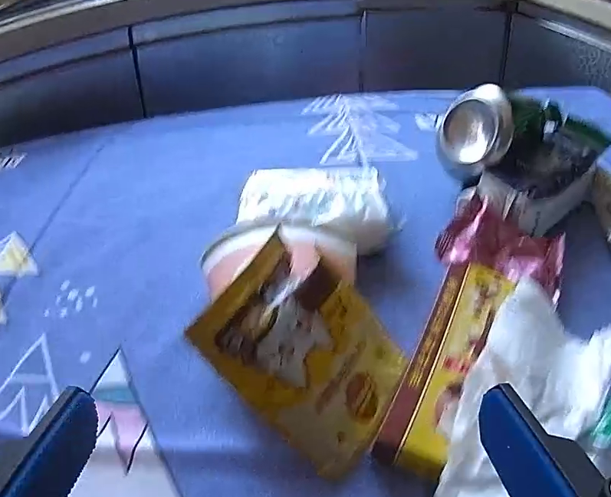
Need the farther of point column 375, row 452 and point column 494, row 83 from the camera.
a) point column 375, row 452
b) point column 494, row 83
b
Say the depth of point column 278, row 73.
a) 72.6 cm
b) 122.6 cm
a
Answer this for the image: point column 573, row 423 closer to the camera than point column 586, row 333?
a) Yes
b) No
a
